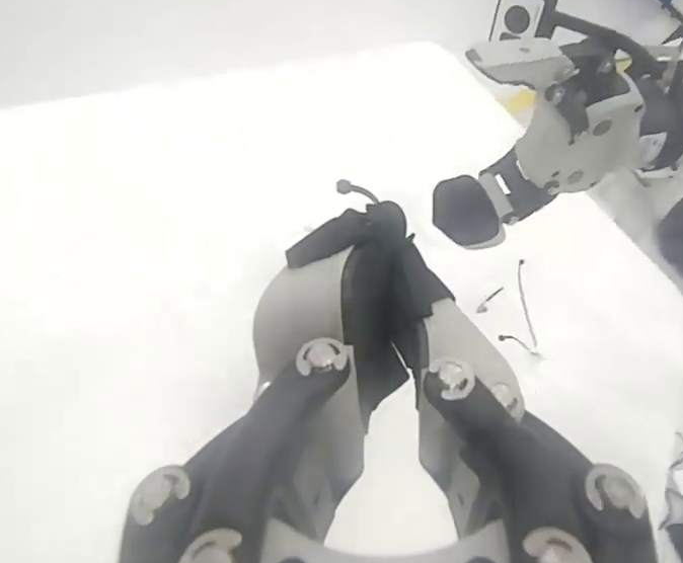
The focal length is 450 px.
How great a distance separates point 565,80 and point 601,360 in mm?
368

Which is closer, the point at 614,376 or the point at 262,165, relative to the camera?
the point at 262,165

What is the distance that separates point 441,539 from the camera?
31.5 cm

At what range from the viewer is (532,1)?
0.897ft

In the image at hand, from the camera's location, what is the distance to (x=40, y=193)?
0.333 meters

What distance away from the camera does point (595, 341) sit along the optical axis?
49.0cm

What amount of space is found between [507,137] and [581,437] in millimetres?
434

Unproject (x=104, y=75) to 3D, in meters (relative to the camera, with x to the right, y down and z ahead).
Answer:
(-0.608, -0.549, 1.254)

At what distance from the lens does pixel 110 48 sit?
1303mm

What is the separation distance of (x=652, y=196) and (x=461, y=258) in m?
2.613

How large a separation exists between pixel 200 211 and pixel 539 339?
351 millimetres

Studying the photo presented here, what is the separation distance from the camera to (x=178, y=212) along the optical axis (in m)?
0.367

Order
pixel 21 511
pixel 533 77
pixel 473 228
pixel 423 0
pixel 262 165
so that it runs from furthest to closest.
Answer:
1. pixel 423 0
2. pixel 262 165
3. pixel 473 228
4. pixel 21 511
5. pixel 533 77

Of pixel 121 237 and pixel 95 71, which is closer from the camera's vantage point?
pixel 121 237

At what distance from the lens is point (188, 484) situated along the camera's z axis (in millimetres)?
76

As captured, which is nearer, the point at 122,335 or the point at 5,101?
the point at 122,335

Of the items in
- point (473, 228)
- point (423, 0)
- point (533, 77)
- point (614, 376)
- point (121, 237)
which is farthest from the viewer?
point (423, 0)

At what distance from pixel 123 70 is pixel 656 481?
1.461 m

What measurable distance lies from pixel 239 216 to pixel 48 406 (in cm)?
18.4

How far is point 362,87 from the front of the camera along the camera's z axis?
55.3 cm

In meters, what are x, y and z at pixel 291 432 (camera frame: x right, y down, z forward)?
(-0.008, 0.026, 0.081)

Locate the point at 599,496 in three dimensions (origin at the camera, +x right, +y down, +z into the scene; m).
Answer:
(0.040, 0.033, 0.067)

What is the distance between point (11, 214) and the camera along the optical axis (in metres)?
0.319
